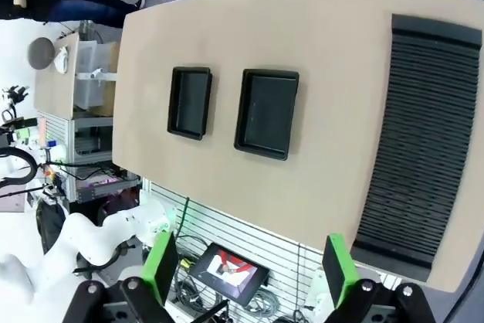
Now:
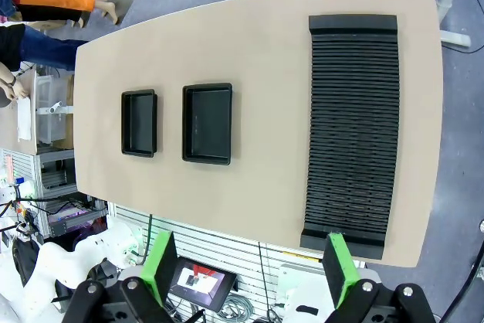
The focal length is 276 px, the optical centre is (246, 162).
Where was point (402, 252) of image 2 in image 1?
[446, 275]
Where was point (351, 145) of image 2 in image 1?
[419, 160]
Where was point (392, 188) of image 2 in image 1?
[450, 211]
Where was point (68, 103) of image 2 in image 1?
[110, 70]
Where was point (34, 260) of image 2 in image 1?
[57, 226]
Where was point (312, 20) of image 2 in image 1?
[395, 19]
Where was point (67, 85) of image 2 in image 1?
[111, 51]
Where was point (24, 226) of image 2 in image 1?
[51, 188]
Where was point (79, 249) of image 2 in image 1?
[107, 224]
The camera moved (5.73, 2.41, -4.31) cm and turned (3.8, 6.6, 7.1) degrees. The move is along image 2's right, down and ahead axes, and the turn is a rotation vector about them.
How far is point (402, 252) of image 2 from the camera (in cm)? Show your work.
In image 1: (446, 275)
Lens distortion: too large to triangulate
Depth ≈ 51.1 cm
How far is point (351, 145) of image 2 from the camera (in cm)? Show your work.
In image 1: (419, 160)
Lens distortion: too large to triangulate
Depth ≈ 51.8 cm
